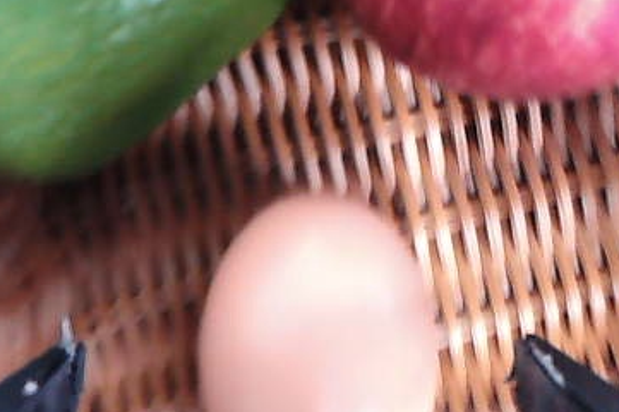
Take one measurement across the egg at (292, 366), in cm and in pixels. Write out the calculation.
True size ≈ 4.1 cm
Endpoints: (200, 370), (438, 361)
Apparent size = √((438 − 200)² + (370 − 361)²) = 238 px
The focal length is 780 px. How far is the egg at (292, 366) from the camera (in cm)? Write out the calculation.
Distance = focal length × true size ÷ apparent size = 780 × 4.1 ÷ 238 = 13.4 cm
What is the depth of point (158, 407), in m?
0.164
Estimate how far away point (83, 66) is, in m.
0.111
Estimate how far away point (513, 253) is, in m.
0.163
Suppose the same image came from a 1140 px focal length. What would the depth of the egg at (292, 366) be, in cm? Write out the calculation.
Distance = focal length × true size ÷ apparent size = 1140 × 4.1 ÷ 238 = 19.6 cm
